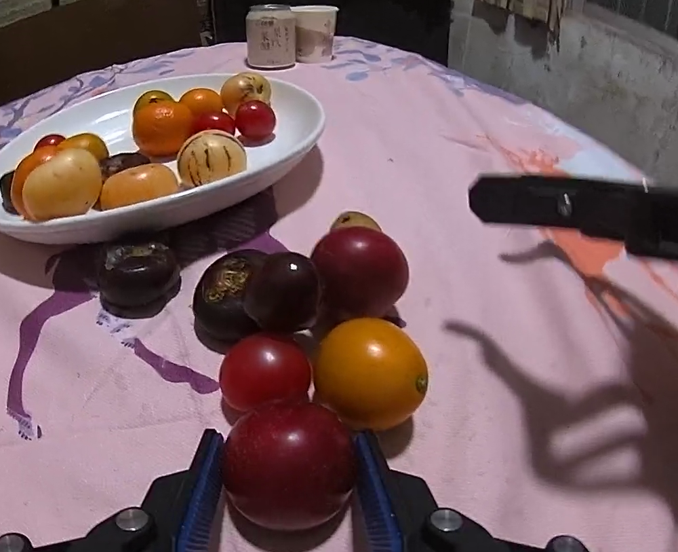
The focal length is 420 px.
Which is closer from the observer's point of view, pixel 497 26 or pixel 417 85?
pixel 417 85

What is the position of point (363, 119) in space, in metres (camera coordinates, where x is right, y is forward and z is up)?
(0.025, 0.365, 0.144)

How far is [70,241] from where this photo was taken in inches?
7.10

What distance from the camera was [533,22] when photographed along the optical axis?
1274 millimetres

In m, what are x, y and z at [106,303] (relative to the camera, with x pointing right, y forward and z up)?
(-0.110, 0.177, -0.010)

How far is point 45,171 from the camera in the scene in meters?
0.160

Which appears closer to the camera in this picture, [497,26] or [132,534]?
[132,534]

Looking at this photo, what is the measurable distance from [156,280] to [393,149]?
0.215 meters

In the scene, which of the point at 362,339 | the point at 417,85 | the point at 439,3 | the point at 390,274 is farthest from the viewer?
the point at 439,3

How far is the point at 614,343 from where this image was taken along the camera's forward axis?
17.5cm

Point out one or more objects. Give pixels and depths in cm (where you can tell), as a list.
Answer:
- dark red plum (291, 466): 9.6 cm
- orange fruit (370, 372): 12.1 cm
- white oval plate (294, 140)
- red tomato (265, 371): 12.9 cm

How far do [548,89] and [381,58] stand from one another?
1.174 meters

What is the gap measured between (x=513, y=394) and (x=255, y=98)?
276 millimetres

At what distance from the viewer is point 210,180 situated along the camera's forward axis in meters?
0.221

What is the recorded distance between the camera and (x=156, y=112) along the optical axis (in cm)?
25.5

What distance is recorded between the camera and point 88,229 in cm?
16.9

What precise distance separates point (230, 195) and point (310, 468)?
146 millimetres

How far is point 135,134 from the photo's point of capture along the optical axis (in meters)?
0.257
